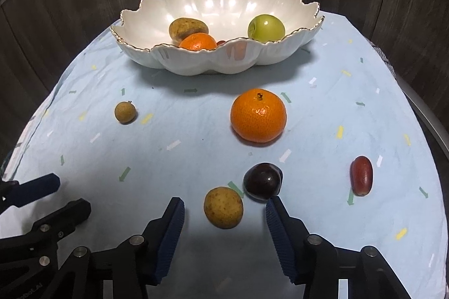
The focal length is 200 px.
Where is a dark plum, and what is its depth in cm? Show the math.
Location: (263, 179)
Endpoints: (243, 176), (281, 186)
Size in pixels = √((281 − 243)² + (186 − 176)²) = 39 px
True size ≈ 2.6 cm
Depth = focal length × true size ÷ size in pixels = 200 × 2.6 ÷ 39 = 13.3 cm
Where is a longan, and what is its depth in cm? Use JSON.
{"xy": [125, 112], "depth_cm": 18.2}
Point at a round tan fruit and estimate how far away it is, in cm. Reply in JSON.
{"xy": [223, 207], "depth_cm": 11.9}
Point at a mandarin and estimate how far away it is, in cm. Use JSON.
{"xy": [258, 115], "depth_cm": 14.6}
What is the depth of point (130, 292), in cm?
4.8
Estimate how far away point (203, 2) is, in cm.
30.0
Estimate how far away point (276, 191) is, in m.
0.13
